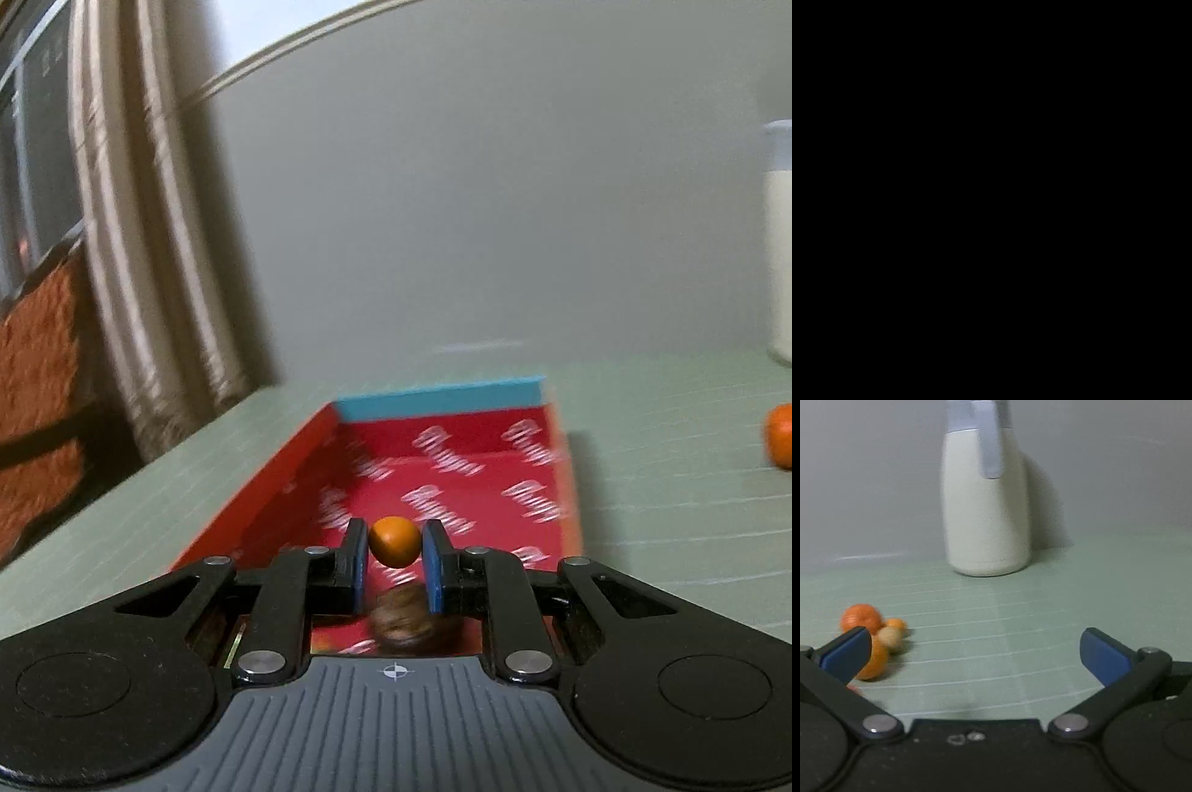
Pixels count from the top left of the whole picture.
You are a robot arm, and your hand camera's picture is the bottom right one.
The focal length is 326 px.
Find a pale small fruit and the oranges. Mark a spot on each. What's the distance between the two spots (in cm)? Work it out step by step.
Pale small fruit: pixel (891, 639), depth ≈ 28.6 cm
Oranges: pixel (862, 616), depth ≈ 29.9 cm
Difference across the image ≈ 3.8 cm
Depth difference = 29.9 - 28.6 = 1.3 cm
Distance = √(difference across the image² + depth difference²) = √(3.8² + 1.3²) = 4.0 cm
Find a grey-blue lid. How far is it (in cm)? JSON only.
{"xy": [960, 414], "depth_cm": 44.0}
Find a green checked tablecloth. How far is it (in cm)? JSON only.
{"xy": [1115, 598], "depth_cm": 37.5}
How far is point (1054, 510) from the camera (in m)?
0.606
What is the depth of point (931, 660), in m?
0.283
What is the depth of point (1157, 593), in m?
0.370
